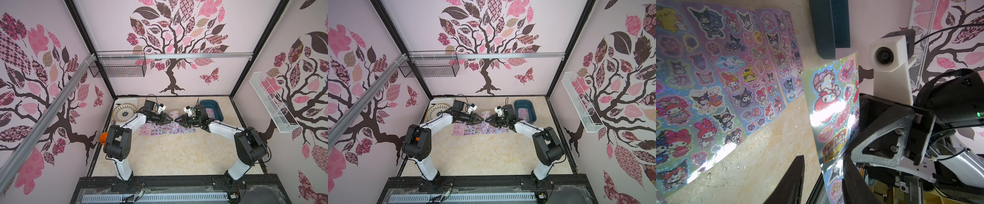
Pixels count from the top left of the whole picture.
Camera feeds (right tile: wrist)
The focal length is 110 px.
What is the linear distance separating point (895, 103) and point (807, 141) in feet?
0.849

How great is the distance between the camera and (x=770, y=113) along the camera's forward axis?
212 millimetres

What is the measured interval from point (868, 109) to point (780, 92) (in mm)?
169

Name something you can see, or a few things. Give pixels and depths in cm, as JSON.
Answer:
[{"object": "beige worktop", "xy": [771, 159], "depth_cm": 22.5}]

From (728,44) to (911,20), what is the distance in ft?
2.256

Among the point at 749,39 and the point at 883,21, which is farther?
the point at 883,21

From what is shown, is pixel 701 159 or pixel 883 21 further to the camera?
pixel 883 21

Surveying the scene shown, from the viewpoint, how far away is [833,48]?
1.034ft

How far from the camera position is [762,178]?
0.211 meters

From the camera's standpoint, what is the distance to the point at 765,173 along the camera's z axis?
0.214 meters

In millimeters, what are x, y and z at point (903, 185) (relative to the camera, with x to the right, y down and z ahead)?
(549, 552, 763)

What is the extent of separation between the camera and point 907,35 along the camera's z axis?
0.397 feet

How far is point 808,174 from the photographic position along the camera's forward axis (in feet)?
1.141

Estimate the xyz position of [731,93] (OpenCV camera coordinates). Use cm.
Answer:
(-12.5, -0.6, 16.0)

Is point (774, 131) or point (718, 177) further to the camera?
point (774, 131)

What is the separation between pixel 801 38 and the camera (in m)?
0.287

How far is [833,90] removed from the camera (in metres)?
0.075

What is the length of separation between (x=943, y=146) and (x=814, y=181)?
34.9 cm
